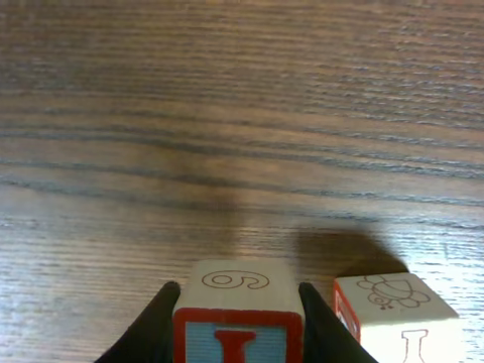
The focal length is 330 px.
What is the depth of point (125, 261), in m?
0.126
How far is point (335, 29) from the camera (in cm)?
10.9
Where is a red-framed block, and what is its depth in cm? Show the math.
Location: (240, 322)
Edge pixels: (172, 311), (303, 311)
Apparent span = 303 − 172 = 131 px
Real span ≈ 2.9 cm
Distance = focal length × real span / apparent span = 330 × 2.9 / 131 = 7.3 cm
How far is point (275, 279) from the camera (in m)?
0.086
